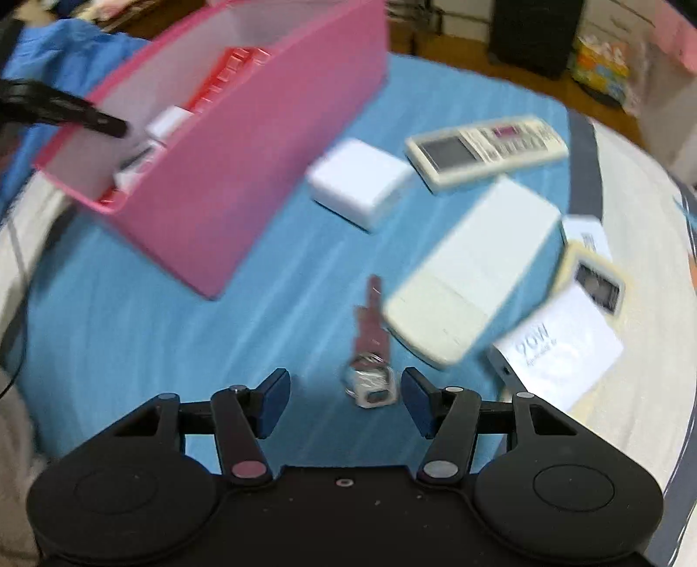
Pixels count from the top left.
the white charger cube at pixel <362, 183> to the long white remote at pixel <471, 279> dist	9 centimeters.
depth to the surface at <329, 137>	26 centimeters.
the display at pixel <484, 148> depth estimate	22 centimeters.
spatial distance the surface at <131, 381> to the small white tag at pixel <370, 384>	18 centimeters.
nearer item, the surface at <335, 319> vs the small white tag at pixel <370, 384>	The small white tag at pixel <370, 384>.
distance camera to the white charger cube at pixel <362, 183>	21 centimeters.
